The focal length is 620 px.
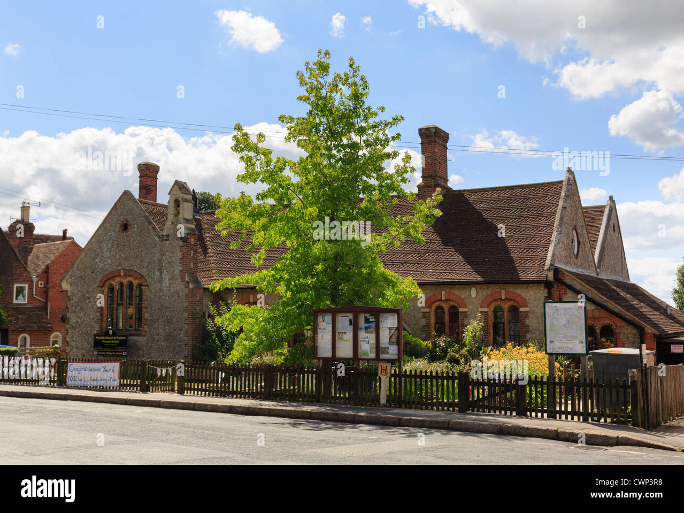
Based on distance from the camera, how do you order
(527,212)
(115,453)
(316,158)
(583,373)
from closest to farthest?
1. (115,453)
2. (583,373)
3. (316,158)
4. (527,212)

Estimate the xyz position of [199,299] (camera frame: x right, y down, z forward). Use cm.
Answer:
(-594, 178, 2586)

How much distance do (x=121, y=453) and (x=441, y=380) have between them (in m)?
8.26

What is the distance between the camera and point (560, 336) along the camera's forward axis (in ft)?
45.6

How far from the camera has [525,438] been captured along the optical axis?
11.8 meters

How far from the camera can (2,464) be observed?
7.95m

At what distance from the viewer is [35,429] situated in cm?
1161

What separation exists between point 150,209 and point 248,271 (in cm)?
586

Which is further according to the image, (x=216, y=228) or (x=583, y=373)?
(x=216, y=228)

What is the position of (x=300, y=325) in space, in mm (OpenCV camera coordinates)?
(-1138, 1882, 16906)

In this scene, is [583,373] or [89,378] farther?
[89,378]

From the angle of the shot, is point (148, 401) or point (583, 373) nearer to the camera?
point (583, 373)

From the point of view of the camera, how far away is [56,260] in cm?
4474

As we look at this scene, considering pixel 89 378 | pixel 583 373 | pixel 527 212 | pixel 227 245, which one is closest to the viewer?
pixel 583 373

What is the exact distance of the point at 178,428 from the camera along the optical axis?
1201cm

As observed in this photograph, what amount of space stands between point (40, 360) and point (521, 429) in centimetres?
1812

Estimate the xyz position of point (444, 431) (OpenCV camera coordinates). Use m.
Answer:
(2.07, 3.54, 12.49)

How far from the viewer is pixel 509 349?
65.6 ft

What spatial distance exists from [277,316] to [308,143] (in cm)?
484

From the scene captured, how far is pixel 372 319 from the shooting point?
15.6 metres

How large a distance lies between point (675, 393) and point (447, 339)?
351 inches

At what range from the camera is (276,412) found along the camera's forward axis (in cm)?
1505

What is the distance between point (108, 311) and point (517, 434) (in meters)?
21.4
